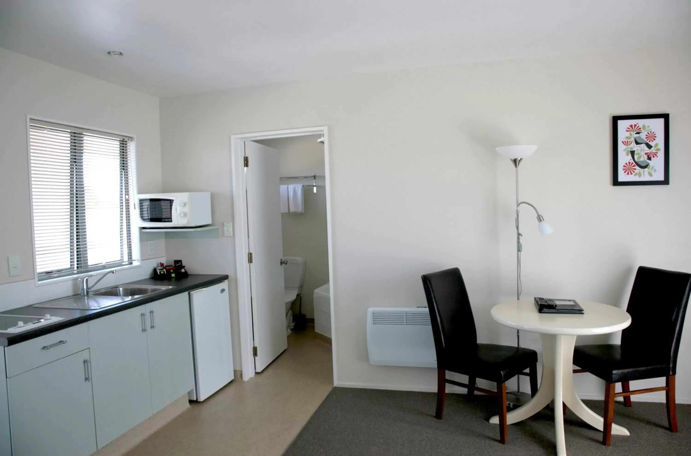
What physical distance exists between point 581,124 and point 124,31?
2822 mm

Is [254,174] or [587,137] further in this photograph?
[254,174]

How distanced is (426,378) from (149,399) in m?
1.87

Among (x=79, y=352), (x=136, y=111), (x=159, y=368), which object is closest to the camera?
(x=79, y=352)

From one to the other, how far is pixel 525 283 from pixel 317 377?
1.77m

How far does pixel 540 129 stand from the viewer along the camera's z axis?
2938 millimetres

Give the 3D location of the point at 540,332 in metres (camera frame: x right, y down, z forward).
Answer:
(1.05, 0.56, 2.33)

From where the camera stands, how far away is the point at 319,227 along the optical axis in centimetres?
495

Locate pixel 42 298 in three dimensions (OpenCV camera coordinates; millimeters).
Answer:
(-1830, 428, 2613)

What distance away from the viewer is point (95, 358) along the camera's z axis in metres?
2.32

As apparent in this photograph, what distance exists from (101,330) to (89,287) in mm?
648

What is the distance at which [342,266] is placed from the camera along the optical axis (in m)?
3.28

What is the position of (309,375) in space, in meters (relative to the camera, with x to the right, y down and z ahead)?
(-0.30, 1.22, 3.58)

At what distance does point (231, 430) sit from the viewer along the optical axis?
2.75 m

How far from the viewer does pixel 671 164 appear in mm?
2797

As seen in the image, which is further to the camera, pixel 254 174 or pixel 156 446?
pixel 254 174

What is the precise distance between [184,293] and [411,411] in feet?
5.78

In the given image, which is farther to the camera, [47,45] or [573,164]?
[573,164]

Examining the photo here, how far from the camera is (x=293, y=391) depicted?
328 centimetres

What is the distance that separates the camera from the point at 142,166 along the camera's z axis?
346 cm

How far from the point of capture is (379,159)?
319 centimetres

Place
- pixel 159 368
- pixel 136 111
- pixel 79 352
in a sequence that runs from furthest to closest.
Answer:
pixel 136 111, pixel 159 368, pixel 79 352

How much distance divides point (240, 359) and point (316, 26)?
2.60 meters
